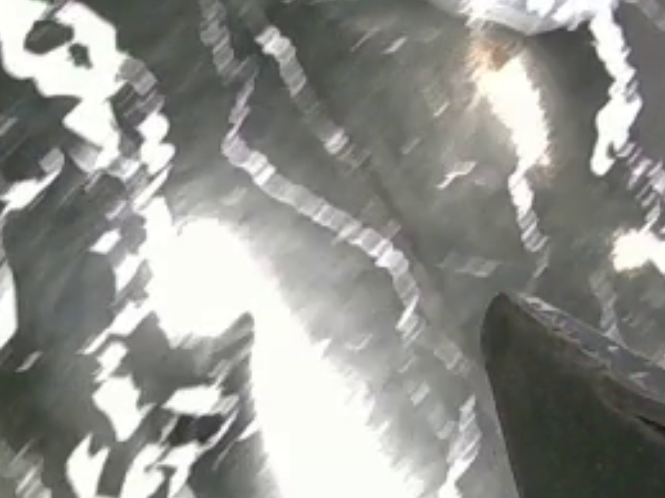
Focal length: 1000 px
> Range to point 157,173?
0.265 meters.
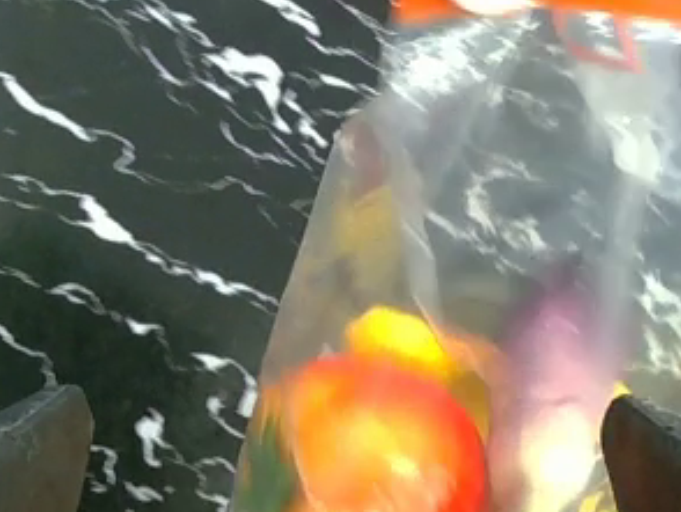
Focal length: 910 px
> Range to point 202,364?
0.392 meters.
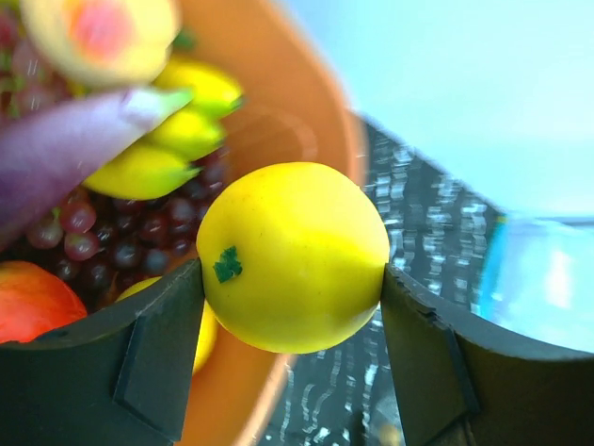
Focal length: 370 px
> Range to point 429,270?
0.595 meters.
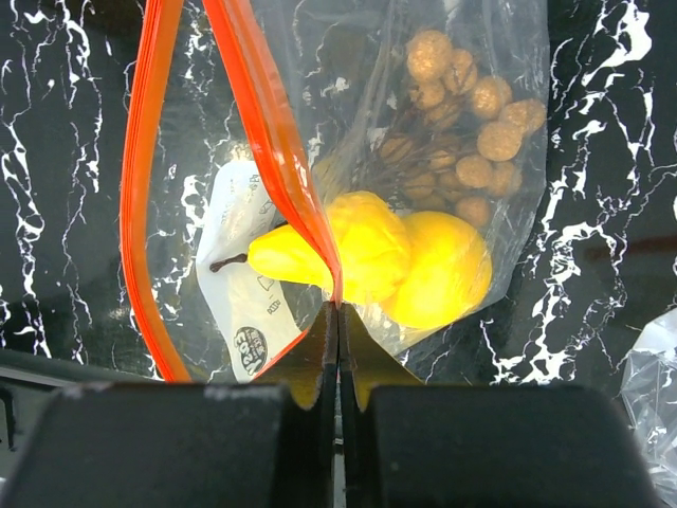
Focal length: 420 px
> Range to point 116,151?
0.345 meters.
